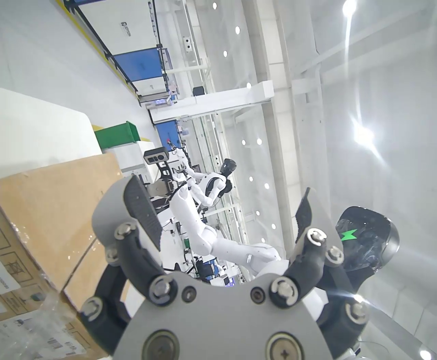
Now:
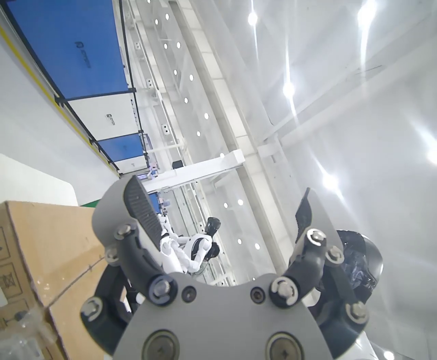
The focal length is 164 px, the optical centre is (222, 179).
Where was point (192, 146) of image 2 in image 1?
[216, 68]
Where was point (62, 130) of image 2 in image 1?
[73, 41]
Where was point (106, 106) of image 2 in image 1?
[120, 11]
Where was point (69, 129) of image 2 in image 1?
[80, 40]
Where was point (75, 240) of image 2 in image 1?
[87, 198]
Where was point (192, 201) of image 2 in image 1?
[210, 134]
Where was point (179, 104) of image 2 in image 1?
[205, 10]
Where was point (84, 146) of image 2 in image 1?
[99, 60]
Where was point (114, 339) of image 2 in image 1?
on the gripper
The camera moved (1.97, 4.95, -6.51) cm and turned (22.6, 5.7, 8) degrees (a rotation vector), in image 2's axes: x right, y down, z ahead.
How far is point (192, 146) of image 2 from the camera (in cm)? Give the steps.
In image 1: (216, 68)
Lens distortion: small
With the camera's turn undone = (216, 68) rotated by (-22.6, -5.7, -8) degrees = (193, 147)
Disparity in x = 193 - 192 = 1 px, too small to triangulate
Depth by eye ≈ 644.8 cm
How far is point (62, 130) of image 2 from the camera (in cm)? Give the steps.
In image 1: (73, 41)
Lens distortion: too large to triangulate
Depth by eye ≈ 223.5 cm
